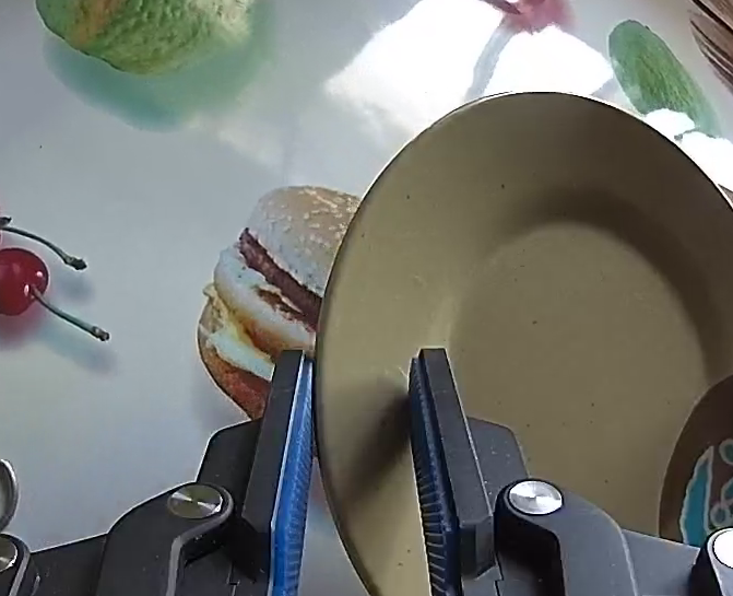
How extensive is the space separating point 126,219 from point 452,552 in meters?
0.133

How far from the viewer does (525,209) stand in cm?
15.8

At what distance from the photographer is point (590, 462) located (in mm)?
152

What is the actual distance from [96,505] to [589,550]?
0.374 ft

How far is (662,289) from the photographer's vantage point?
6.88 inches

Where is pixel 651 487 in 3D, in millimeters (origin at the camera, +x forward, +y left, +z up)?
(158, -72, -50)

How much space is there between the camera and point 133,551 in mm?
72

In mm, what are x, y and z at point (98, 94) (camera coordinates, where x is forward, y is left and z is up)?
(184, 81, 59)

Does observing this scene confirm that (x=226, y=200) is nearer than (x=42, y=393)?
No

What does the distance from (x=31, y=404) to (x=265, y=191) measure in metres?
0.092

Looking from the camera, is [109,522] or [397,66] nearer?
[109,522]

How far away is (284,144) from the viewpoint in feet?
0.677

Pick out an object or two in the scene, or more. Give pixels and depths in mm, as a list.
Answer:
- cream plate (579, 299): 163 mm
- bench (142, 167): 182 mm

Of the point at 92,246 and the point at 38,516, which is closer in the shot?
the point at 38,516

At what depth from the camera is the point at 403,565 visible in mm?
117

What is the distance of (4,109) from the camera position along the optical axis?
169mm

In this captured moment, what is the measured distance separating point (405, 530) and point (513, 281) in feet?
0.212

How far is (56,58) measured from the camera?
18.2 cm
